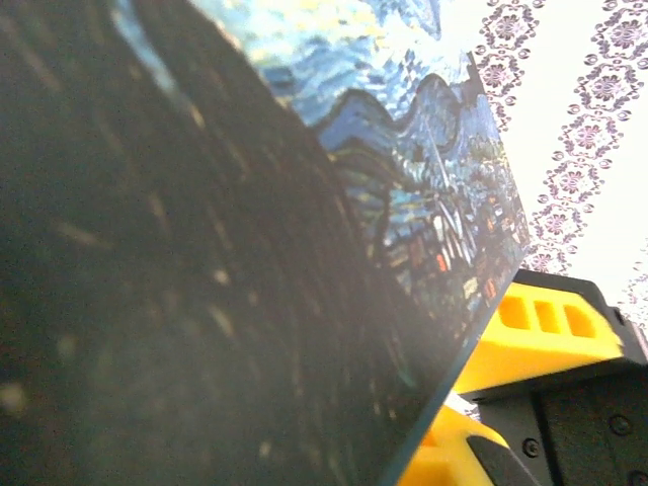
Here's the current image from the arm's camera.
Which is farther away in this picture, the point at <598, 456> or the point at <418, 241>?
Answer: The point at <598, 456>.
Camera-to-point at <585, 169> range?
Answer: 20.4 in.
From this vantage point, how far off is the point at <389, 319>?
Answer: 2.6 in.
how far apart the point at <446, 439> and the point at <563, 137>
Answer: 22.8 in.
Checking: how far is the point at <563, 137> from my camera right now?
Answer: 20.5 in.
